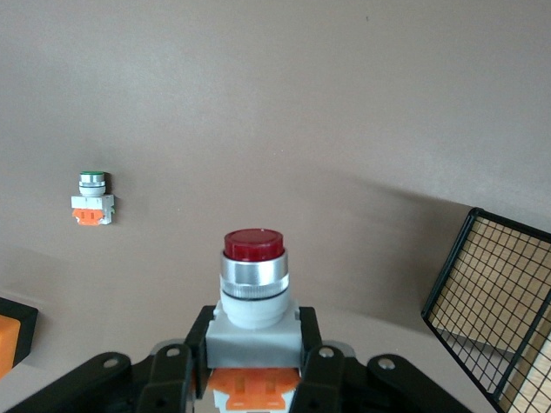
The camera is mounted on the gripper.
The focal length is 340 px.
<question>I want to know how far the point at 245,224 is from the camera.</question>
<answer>42 centimeters</answer>
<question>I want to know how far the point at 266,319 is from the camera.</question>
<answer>13 centimeters</answer>
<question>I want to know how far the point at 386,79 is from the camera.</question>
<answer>39 centimeters</answer>
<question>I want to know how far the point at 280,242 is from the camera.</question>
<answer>13 centimeters</answer>
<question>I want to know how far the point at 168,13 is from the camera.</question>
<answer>38 centimeters</answer>
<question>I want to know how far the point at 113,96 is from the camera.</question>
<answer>40 centimeters</answer>
